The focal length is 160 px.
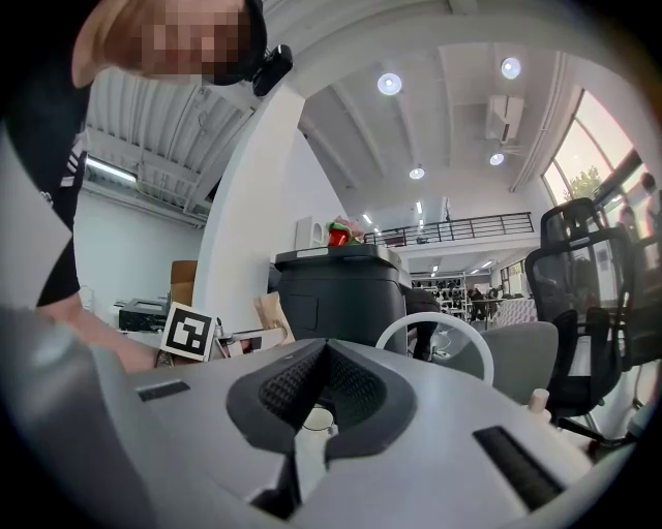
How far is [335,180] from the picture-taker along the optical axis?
233.18 inches

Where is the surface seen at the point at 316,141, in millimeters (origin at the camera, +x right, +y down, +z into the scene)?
(-428, -3837, 4216)

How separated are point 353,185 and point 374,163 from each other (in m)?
1.36

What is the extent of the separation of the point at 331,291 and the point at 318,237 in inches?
66.66

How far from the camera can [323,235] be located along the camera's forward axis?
7.316 ft

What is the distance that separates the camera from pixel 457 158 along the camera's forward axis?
12.254 feet

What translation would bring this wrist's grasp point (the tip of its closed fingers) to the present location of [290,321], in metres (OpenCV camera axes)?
(-0.151, 0.188, 0.486)

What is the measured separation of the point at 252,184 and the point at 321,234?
5.397ft

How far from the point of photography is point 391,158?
14.792 ft

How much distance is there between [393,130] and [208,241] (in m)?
5.34

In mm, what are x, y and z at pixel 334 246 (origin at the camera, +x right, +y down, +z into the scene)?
(16, -49, 495)

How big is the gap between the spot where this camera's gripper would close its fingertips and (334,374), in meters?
0.03

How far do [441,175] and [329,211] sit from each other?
4.76 m

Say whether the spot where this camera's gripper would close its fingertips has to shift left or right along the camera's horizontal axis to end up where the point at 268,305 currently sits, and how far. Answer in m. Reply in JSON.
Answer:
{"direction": "left", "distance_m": 0.106}

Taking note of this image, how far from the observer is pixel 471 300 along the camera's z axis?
12.917 ft

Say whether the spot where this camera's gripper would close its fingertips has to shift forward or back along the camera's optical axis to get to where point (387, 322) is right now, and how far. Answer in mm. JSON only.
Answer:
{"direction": "forward", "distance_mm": 352}

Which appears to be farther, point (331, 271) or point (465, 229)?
point (465, 229)

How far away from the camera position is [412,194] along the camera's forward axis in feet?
16.77

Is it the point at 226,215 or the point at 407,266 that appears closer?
the point at 226,215

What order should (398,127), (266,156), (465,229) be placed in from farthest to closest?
1. (465,229)
2. (398,127)
3. (266,156)

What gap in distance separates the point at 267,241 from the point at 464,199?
6.48 metres

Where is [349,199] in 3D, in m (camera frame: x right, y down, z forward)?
(0.844, -2.679, 6.446)

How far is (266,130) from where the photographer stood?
622 millimetres

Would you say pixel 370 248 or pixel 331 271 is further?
pixel 331 271

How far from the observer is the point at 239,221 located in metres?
0.53

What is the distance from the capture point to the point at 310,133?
3.97 m

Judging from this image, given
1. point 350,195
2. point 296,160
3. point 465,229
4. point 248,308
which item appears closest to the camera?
point 248,308
